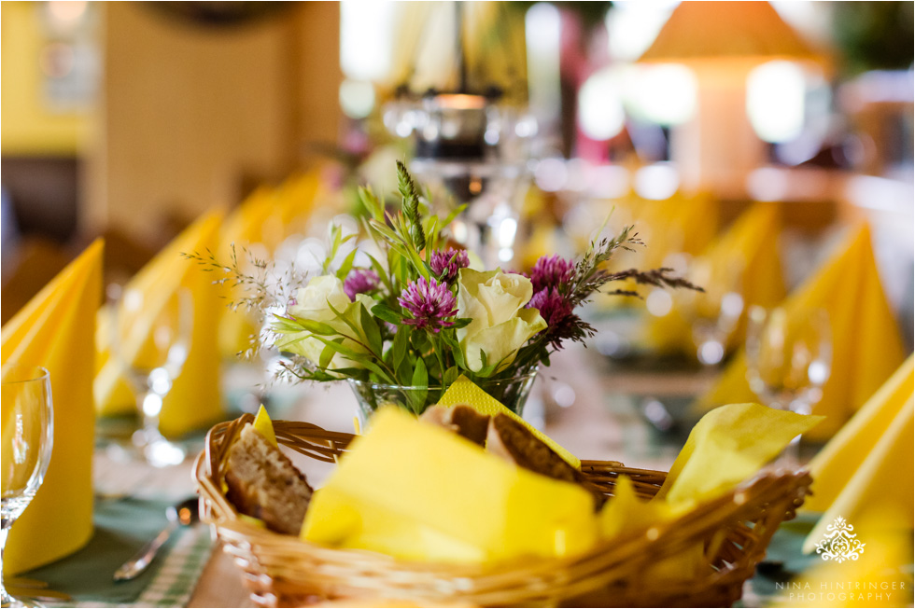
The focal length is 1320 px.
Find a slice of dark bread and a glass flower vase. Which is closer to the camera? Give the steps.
Slice of dark bread: pixel (533, 453), depth ≈ 68.7 cm
Glass flower vase: pixel (434, 394), depth ≈ 78.4 cm
Depths: 68.7 < 78.4
Closer: slice of dark bread
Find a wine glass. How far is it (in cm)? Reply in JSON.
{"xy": [151, 357], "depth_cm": 112.6}
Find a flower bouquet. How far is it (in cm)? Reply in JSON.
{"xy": [424, 308], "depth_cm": 74.2}
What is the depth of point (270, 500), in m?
0.691
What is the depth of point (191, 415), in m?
1.230
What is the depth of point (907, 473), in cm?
87.1
